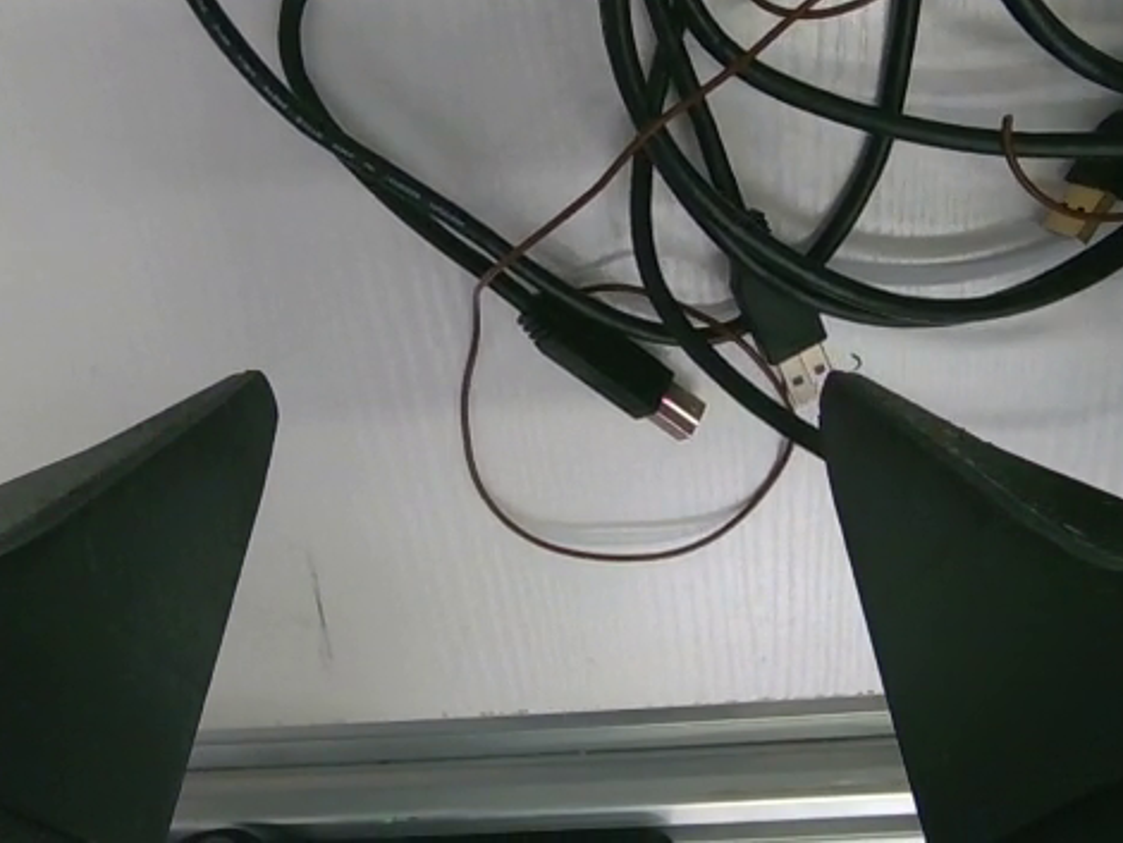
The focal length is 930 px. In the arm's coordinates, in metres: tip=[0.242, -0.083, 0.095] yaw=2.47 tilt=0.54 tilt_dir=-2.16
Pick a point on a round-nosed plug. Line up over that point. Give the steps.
Round-nosed plug: at (670, 407)
Spot straight below the gripper: (538, 243)
Gap right in the image ≈ 0.035 m
Gap up in the image ≈ -0.042 m
Image right, in the arm's axes = (cos(yaw), sin(yaw)) = (cos(2.47), sin(2.47)) = (-0.783, 0.622)
Image up, in the arm's axes = (-sin(yaw), cos(yaw)) = (-0.622, -0.783)
Move = gap right × image right + gap up × image up = 0.035 × (-0.783, 0.622) + (-0.042) × (-0.622, -0.783) = (-0.001, 0.055) m
New position = tip + move = (0.242, -0.083) + (-0.001, 0.055) = (0.241, -0.028) m
Length of the move = √((-0.001)² + 0.055²) = 0.055 m
Lined up already (within 0.02 m)? 0.055 ≥ 0.02, so no
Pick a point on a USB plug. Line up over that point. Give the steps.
USB plug: at (804, 357)
Spot straight below the gripper: (538, 243)
Gap right in the image ≈ 0.069 m
Gap up in the image ≈ -0.029 m
Image right, in the arm's axes = (cos(yaw), sin(yaw)) = (cos(2.47), sin(2.47)) = (-0.783, 0.622)
Image up, in the arm's axes = (-sin(yaw), cos(yaw)) = (-0.622, -0.783)
Move = gap right × image right + gap up × image up = 0.069 × (-0.783, 0.622) + (-0.029) × (-0.622, -0.783) = (-0.036, 0.066) m
New position = tip + move = (0.242, -0.083) + (-0.036, 0.066) = (0.206, -0.017) m
Length of the move = √((-0.036)² + 0.066²) = 0.075 m
Lined up already (within 0.02 m)? 0.075 ≥ 0.02, so no
